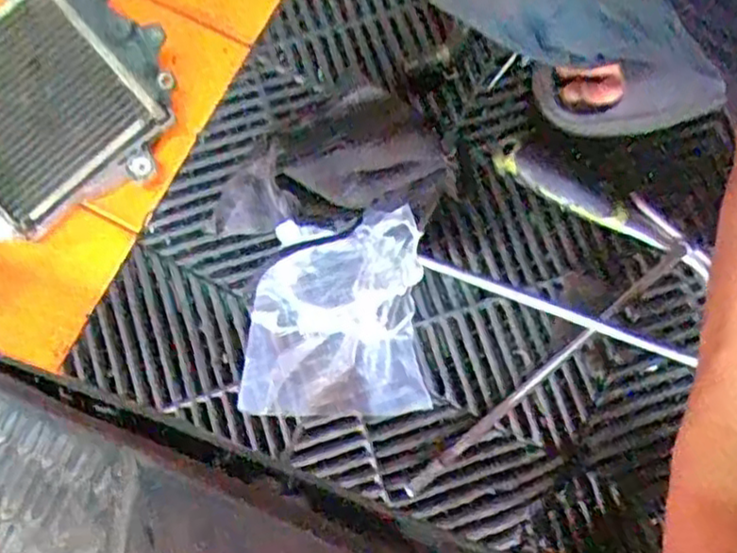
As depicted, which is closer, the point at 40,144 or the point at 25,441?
the point at 25,441

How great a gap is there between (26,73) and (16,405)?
43.6cm

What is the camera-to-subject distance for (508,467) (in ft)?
1.880

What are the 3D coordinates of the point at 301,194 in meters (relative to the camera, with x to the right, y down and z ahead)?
(-0.053, -0.064, 0.562)

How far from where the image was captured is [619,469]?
568 mm

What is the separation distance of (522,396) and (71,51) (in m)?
0.448

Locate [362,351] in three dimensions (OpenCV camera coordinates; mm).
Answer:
(-4, 56, 532)

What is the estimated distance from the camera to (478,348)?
1.969 ft

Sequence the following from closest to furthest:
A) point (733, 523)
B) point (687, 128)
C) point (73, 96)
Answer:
point (733, 523)
point (73, 96)
point (687, 128)

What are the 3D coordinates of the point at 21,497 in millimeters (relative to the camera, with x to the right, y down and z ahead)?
(-88, 56, 181)

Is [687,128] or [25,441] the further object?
[687,128]

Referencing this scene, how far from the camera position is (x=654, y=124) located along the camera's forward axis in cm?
62.1

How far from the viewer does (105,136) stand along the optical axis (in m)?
0.565

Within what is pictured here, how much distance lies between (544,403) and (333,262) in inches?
8.18

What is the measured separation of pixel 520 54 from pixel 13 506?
590mm

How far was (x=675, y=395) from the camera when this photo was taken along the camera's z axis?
0.585m

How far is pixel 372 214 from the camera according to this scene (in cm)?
58.3

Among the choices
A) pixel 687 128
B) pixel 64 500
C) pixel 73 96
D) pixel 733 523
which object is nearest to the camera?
pixel 64 500

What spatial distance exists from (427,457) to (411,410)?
40 millimetres

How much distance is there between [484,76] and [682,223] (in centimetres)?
21.9

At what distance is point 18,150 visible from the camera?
573mm

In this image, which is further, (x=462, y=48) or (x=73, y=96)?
(x=462, y=48)

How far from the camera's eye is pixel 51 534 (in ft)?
0.573
